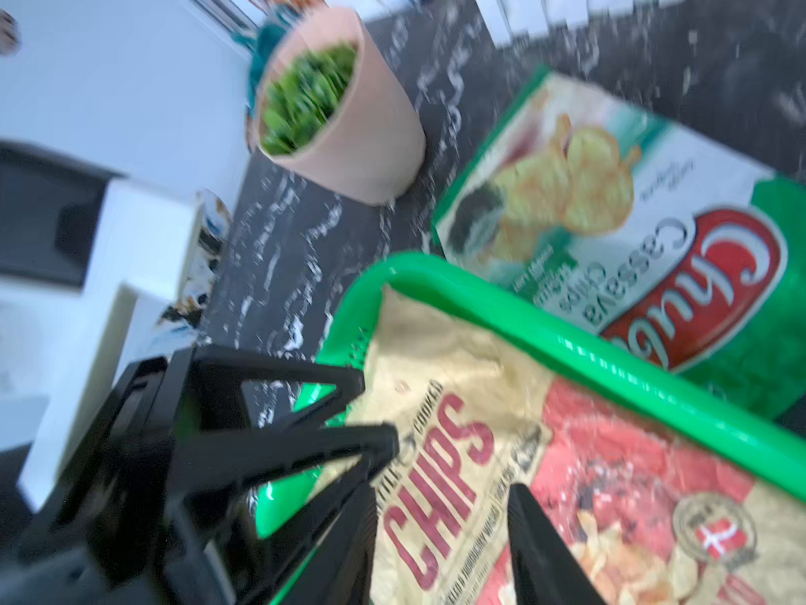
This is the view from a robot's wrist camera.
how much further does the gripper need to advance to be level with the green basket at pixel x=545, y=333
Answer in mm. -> 96 mm
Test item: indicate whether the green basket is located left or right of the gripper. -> right
